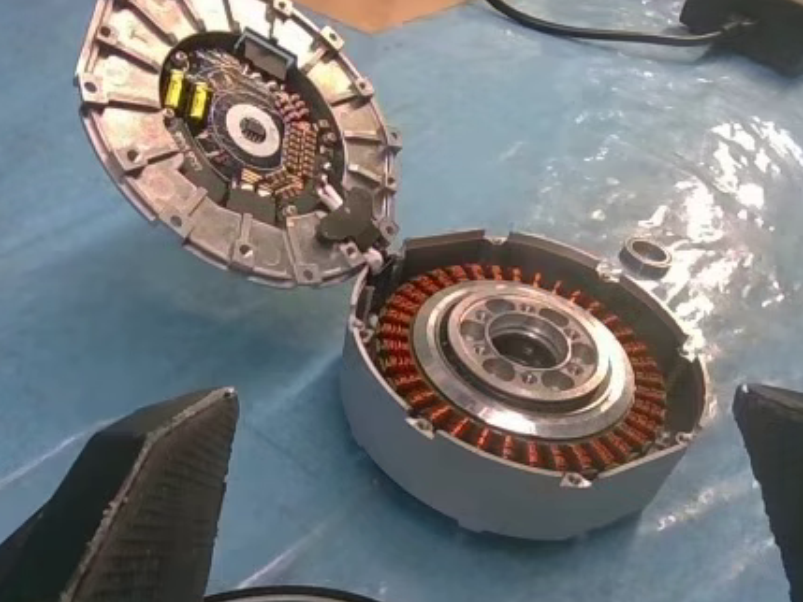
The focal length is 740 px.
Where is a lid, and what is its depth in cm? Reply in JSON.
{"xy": [234, 120], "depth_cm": 19.2}
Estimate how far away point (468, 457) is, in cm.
15.6
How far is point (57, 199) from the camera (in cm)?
24.3
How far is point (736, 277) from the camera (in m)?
0.298
